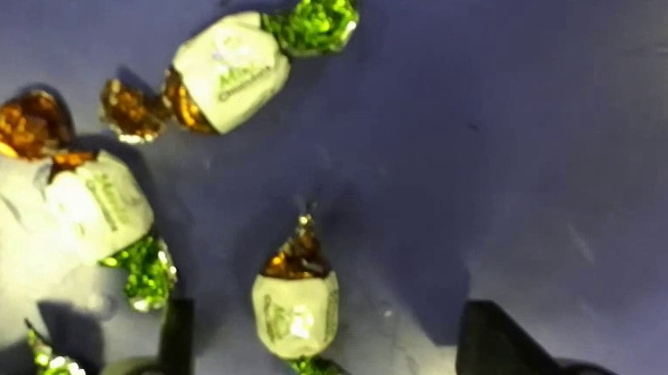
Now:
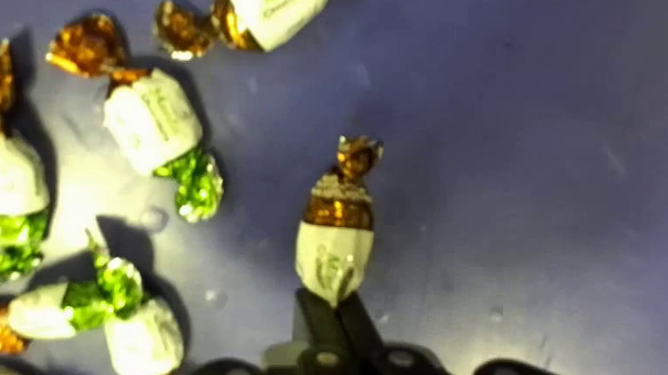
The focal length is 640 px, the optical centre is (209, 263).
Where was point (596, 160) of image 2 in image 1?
[563, 244]
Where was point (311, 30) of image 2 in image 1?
[270, 111]
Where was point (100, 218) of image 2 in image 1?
[43, 304]
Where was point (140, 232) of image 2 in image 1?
[87, 319]
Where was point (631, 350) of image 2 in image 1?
out of view
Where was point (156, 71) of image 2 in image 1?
[103, 154]
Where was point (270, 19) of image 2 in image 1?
[226, 102]
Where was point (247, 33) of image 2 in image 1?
[201, 116]
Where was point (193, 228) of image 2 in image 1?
[144, 315]
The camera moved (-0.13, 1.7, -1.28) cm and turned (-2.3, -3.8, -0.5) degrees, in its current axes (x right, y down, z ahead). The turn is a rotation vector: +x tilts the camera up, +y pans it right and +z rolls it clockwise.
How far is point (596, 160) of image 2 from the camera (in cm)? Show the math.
In image 1: (563, 244)
Lens distortion: small
Corrected for the turn = (563, 244) rotated by (2.3, 3.8, 0.5) degrees = (622, 220)
Shift in y = 220 − 160 = 60 px
Pixels from centre = 220 − 263 = -43 px
Depth = (focal length × move down − pixels from centre × move ahead) ÷ shift = (640 × 1.7 − (-43) × (-1.28)) ÷ 60 = (1088 − 55.04) ÷ 60 = 1032.96 ÷ 60 = 17.2 cm
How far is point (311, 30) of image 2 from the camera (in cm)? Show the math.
In image 1: (270, 111)
Lens distortion: small
Corrected for the turn = (270, 111) rotated by (2.3, 3.8, 0.5) degrees = (316, 83)
Shift in y = 83 − 30 = 53 px
Pixels from centre = 83 − 263 = -180 px
Depth = (focal length × move down − pixels from centre × move ahead) ÷ shift = (640 × 1.7 − (-180) × (-1.28)) ÷ 53 = (1088 − 230.4) ÷ 53 = 857.6 ÷ 53 = 16.2 cm
